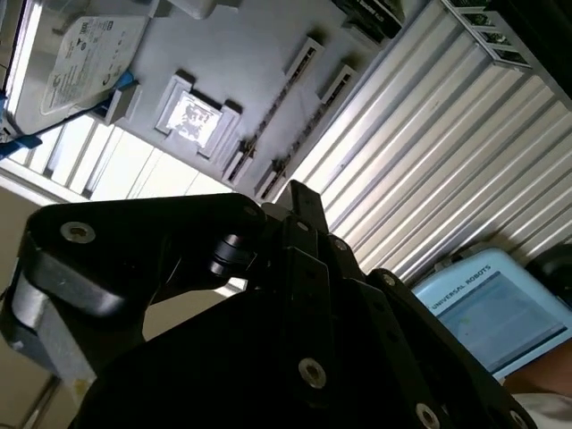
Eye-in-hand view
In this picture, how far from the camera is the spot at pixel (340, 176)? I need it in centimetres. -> Approx. 36 centimetres
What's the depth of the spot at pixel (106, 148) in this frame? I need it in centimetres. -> Approx. 34 centimetres
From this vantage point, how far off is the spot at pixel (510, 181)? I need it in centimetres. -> Approx. 37 centimetres
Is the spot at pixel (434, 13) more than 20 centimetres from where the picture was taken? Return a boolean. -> True
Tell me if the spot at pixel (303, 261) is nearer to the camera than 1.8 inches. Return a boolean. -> False
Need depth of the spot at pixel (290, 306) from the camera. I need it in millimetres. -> Approx. 76 millimetres
